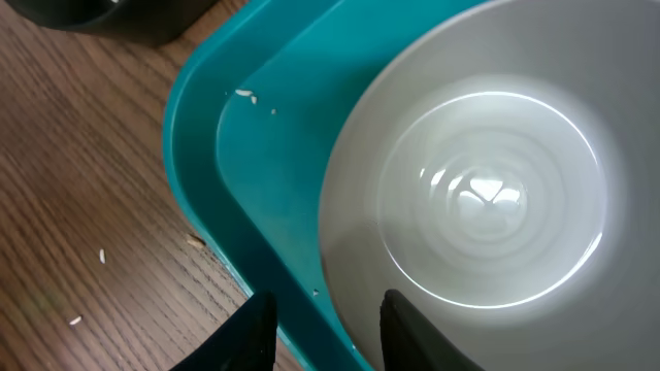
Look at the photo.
**Question:** Which side would I find the pale glossy round bowl seen at (485, 196) on relative to my fingers, left or right?
**Answer:** right

**Question:** In the image from the wrist camera, what shift lines the gripper up on the teal plastic tray seen at (269, 134)?
**Answer:** 0.9 inches to the left; 1.3 inches up

**Question:** Please tell me how far I should go up or down in the gripper's own frame to center on the pale glossy round bowl seen at (485, 196).
**Answer:** 0.5 inches up

**Question:** how far do I still have to push forward to be even with the pale glossy round bowl seen at (485, 196)
**Answer:** 1.7 inches

